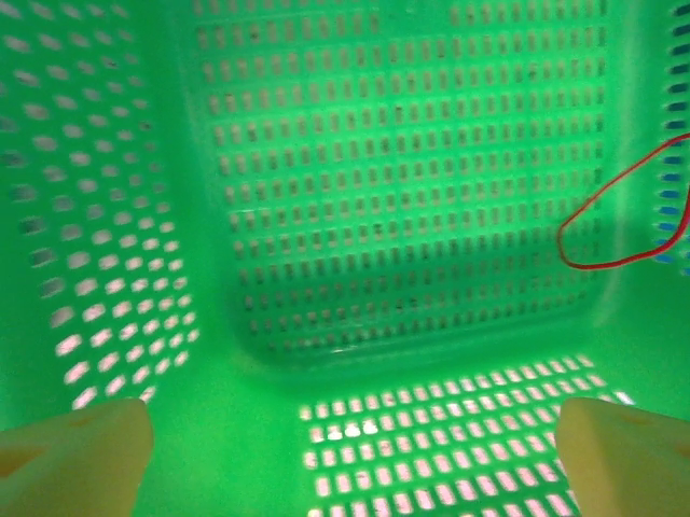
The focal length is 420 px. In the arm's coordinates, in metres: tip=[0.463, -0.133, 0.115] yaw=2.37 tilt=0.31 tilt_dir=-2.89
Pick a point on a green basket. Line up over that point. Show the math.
Green basket: at (409, 163)
Going straight down, the gripper lands at: (311, 289)
Error right in the picture ≈ 0.047 m
Error up in the picture ≈ 0.059 m
Picture right, in the arm's axes = (cos(yaw), sin(yaw)) = (cos(2.37), sin(2.37)) = (-0.717, 0.697)
Picture up, in the arm's axes = (-sin(yaw), cos(yaw)) = (-0.697, -0.717)
Move = error right * picture right + error up * picture up = 0.047 * (-0.717, 0.697) + 0.059 * (-0.697, -0.717) = (-0.075, -0.010) m
Target = tip + move = (0.463, -0.133) + (-0.075, -0.010) = (0.388, -0.143) m
Length of the move = sqrt((-0.075)^2 + (-0.010)^2) = 0.076 m
Already lined up (within 0.02 m)? 0.076 >= 0.02, so no
